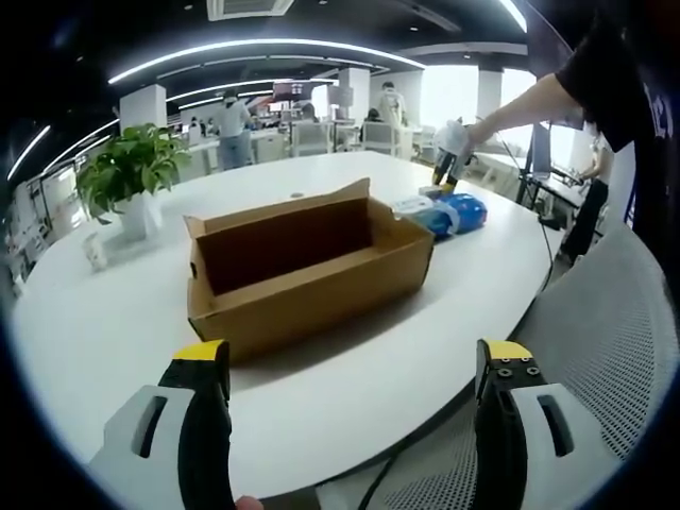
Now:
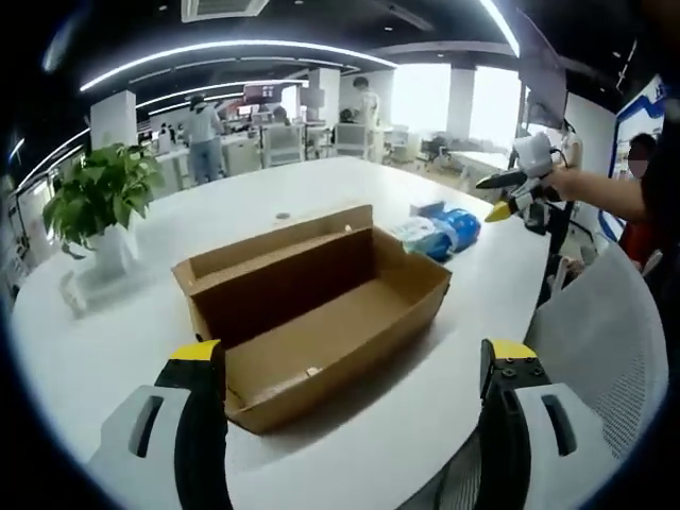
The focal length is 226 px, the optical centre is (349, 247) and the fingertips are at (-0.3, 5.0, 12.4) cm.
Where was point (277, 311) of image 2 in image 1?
[274, 263]
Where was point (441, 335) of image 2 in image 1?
[429, 299]
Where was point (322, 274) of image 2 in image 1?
[317, 234]
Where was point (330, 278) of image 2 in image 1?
[325, 240]
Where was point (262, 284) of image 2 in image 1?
[261, 234]
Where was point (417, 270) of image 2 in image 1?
[402, 233]
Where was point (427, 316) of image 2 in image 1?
[411, 277]
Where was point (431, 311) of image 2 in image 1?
[416, 274]
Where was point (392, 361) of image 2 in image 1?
[374, 315]
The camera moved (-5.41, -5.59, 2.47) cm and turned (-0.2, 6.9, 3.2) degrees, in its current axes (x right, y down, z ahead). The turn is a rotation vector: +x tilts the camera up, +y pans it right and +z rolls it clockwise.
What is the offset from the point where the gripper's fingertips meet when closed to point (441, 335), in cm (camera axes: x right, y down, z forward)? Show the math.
Match in image 1: (429, 299)
Lens distortion: too large to triangulate
Depth ≈ 28.6 cm
Right of the camera ≈ 13.1 cm
Down from the camera ≈ 12.6 cm
Offset = (right, down, depth) - fingertips = (13.1, 12.6, 28.6) - (-0.3, 5.0, 12.4) = (13.4, 7.6, 16.2) cm
Between the fingers? no
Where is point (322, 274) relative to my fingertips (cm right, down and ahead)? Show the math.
Match in image 1: (317, 234)
Lens distortion: small
With the camera's turn undone = (317, 234) rotated by (0.2, -6.9, -3.2) degrees = (288, 235)
Parallax in y = 235 - 274 = -39 px
Pixels from centre = 235 - 247 = -12 px
Depth = (focal length * move down - pixels from centre * move ahead) / parallax = (226 * (-5.59) - (-12) * 2.47) / (-39) = (-1263.34 - (-29.64)) / (-39) = -1233.7 / (-39) = 31.6 cm
Right of the camera = (x - centre x) * depth / focal length = (322 - 349) * 31.6 / 226 = -3.8 cm
Down from the camera = (y - centre y) * depth / focal length = (274 - 247) * 31.6 / 226 = 3.8 cm
Offset = (right, down, depth) - fingertips = (-3.8, 3.8, 31.6) - (-0.3, 5.0, 12.4) = (-3.5, -1.2, 19.2) cm
Between the fingers? no
